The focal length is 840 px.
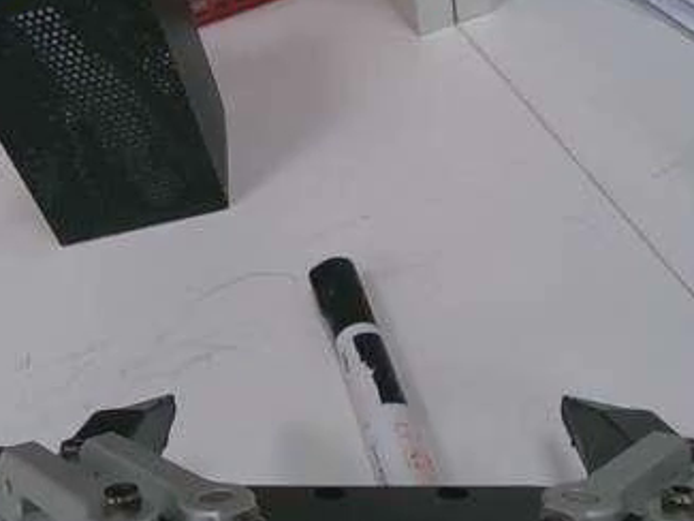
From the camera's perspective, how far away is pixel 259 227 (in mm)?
323

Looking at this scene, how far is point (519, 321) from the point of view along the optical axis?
273 mm

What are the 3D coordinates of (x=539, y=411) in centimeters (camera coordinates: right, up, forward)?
(5.7, -4.4, 25.0)

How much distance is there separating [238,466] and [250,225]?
104 mm

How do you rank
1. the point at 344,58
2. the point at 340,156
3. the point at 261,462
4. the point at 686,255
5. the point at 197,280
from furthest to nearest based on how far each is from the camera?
the point at 344,58, the point at 340,156, the point at 197,280, the point at 686,255, the point at 261,462

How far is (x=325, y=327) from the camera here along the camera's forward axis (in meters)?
0.285

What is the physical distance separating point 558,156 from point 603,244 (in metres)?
0.048

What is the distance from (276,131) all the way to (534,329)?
152mm

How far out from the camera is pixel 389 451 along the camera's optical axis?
23.6 cm

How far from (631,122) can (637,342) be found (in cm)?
10.6

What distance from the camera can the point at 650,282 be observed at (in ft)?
0.900

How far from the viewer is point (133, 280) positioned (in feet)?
1.032

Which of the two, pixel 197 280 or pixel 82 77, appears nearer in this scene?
pixel 82 77

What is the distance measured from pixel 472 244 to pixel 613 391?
7.4 cm

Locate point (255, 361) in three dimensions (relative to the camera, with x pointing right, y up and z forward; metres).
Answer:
(-0.031, -0.033, 0.279)

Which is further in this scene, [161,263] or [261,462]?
[161,263]

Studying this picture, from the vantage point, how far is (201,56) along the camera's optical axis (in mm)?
344

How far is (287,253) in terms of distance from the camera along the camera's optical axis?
31.1cm

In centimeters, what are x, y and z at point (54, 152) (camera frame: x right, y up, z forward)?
(-10.7, 4.0, 30.1)

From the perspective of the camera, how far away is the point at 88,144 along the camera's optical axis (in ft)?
0.989

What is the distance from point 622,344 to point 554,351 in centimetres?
2.1

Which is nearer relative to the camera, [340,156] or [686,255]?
[686,255]

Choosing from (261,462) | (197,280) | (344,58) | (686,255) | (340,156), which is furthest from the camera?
(344,58)
